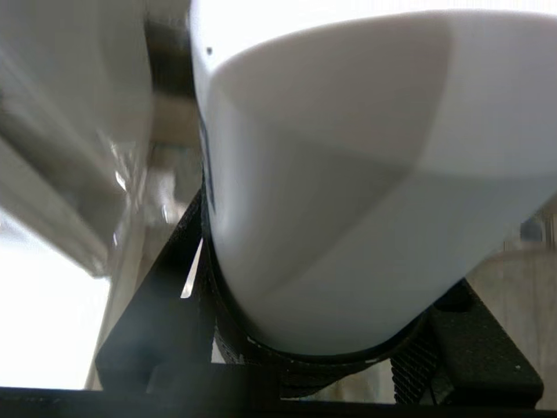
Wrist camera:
Check whether the distance from the camera to the point at (103,309) exceeds 900 millimetres.
No

what is distance between the point at (49,353) and the point at (103,309)
A rough figure will do. Tell me briefly.
Estimated: 66 millimetres.

From this vantage point, how far off is the point at (80,294)? A rough figure will do. Answer in a sentence.
The camera is 382 millimetres from the point at (80,294).

Between the point at (0,51) and the point at (73,293), how much farther out is the latter? A rough figure will do. Tell me briefly.
217 millimetres behind.

what is distance of the point at (18,347) to the camera
A rough figure will do. Answer in a sentence.
It's about 362 millimetres away.

how far the point at (18,347) from the point at (0,51)
A rough figure will do. Tell me briefly.
Just about 321 millimetres.

Give me the depth of the point at (49,353). A rough figure will do. Tell me briefly.
Roughly 365 millimetres from the viewpoint.

Find the depth of the point at (80,292). A rough figure will do. Answer in a sentence.
Its depth is about 382 millimetres.

